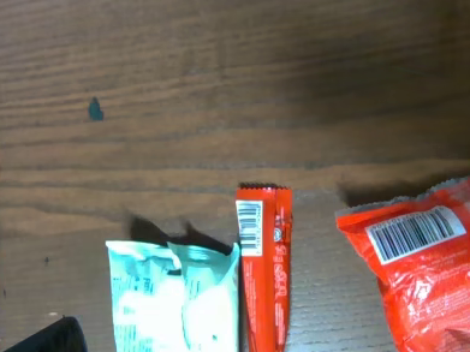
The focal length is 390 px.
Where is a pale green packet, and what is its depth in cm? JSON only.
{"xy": [174, 280], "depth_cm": 21.8}
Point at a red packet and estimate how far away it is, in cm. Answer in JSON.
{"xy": [263, 203], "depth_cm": 23.0}
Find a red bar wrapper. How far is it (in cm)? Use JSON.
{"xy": [456, 245], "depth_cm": 18.9}
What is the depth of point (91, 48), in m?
0.258
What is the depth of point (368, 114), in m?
0.232
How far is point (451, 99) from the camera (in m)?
0.226
